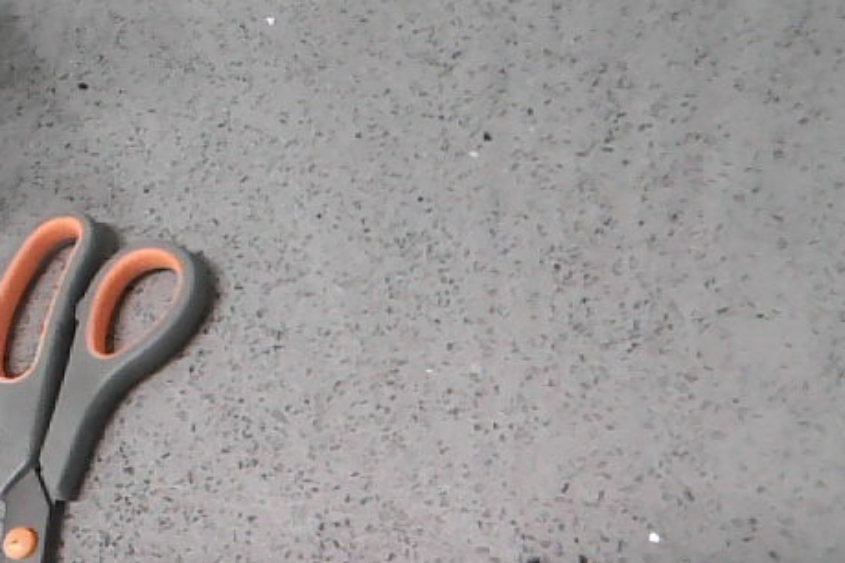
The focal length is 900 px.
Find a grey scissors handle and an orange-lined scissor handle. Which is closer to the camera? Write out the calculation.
Grey scissors handle: at (102, 374), depth ~ 29.1 cm
Orange-lined scissor handle: at (57, 232), depth ~ 32.3 cm
Compare the depths: 29.1 < 32.3
Closer: grey scissors handle
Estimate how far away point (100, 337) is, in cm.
30.1
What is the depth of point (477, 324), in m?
0.281
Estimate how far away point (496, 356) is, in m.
0.275
